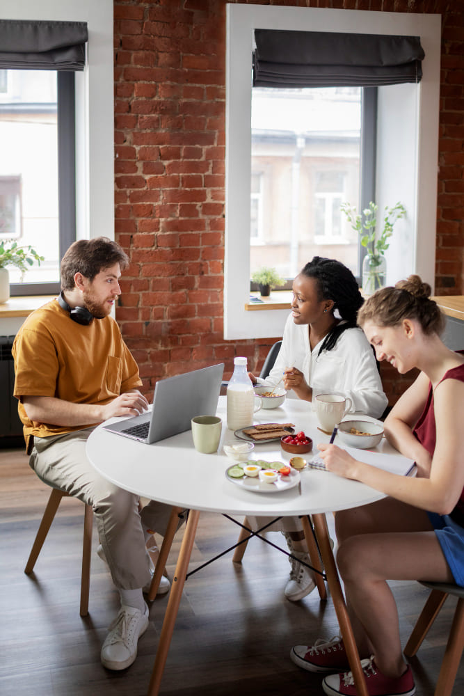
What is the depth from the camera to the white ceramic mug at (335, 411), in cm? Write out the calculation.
Opposite edges: (330, 394), (330, 433)
Real size parallel to the image plane ≈ 11.3 cm
Size in the image = 433 − 394 = 39 px
Focal length ≈ 690 px
Depth = focal length × real size / size in the image = 690 × 11.3 / 39 = 199.9 cm
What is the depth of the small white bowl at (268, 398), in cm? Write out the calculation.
Opposite edges: (255, 393), (286, 393)
Real size parallel to the image plane ≈ 10.5 cm
Size in the image = 286 − 255 = 31 px
Depth = focal length × real size / size in the image = 690 × 10.5 / 31 = 233.7 cm
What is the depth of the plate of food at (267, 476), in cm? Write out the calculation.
Opposite edges: (225, 476), (300, 476)
Real size parallel to the image plane ≈ 18.5 cm
Size in the image = 300 − 225 = 75 px
Depth = focal length × real size / size in the image = 690 × 18.5 / 75 = 170.2 cm
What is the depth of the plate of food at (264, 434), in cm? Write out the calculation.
Opposite edges: (234, 436), (294, 430)
Real size parallel to the image plane ≈ 17.4 cm
Size in the image = √((294 − 234)² + (436 − 430)²) = 60 px
Depth = focal length × real size / size in the image = 690 × 17.4 / 60 = 200.1 cm
